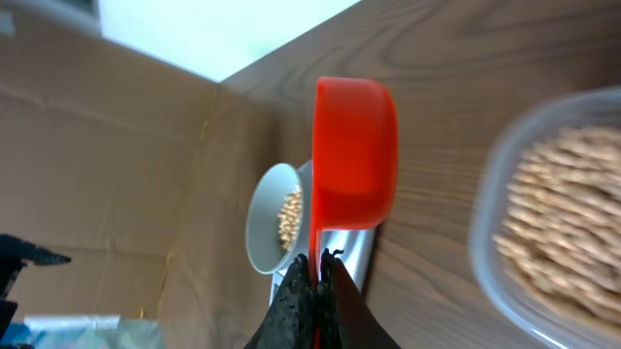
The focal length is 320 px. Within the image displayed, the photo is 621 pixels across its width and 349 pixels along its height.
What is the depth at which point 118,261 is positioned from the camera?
0.972m

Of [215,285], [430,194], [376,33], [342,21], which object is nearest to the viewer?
[430,194]

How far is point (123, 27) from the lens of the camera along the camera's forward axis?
0.816m

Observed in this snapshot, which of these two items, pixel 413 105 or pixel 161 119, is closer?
pixel 413 105

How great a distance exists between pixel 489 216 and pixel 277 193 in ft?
0.864

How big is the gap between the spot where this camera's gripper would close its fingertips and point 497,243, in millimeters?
123

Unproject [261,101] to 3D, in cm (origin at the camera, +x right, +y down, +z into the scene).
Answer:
(-10.0, -15.6, 68.9)

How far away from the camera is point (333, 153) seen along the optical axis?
9.9 centimetres

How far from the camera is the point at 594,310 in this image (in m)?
0.139

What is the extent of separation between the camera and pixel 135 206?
98.6 cm

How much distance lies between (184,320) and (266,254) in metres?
0.542

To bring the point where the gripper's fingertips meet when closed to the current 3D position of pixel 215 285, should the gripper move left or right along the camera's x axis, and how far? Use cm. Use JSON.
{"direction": "left", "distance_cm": 19.1}

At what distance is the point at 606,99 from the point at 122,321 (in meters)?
1.223

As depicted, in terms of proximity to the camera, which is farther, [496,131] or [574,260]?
[496,131]

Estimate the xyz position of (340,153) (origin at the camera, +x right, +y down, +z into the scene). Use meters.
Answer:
(0.010, -0.006, 0.099)

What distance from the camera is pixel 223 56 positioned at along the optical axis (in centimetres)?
82.9

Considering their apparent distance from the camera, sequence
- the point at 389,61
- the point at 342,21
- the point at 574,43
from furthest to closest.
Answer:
1. the point at 342,21
2. the point at 389,61
3. the point at 574,43

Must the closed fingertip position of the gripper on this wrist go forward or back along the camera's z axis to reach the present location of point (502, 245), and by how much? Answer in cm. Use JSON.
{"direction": "forward", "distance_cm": 7.0}

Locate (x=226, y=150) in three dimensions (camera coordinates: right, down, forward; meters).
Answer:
(-0.207, -0.056, 0.809)

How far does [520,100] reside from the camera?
0.239 m

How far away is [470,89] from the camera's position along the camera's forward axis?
27.6 cm

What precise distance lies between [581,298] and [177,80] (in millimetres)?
1106

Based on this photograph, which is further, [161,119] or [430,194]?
[161,119]

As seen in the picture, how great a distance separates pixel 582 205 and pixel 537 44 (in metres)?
0.151

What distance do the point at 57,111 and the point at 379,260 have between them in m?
0.990

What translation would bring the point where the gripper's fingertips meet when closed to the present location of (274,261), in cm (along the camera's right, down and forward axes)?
(-3.8, 6.7, 26.7)

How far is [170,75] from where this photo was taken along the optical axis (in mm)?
1019
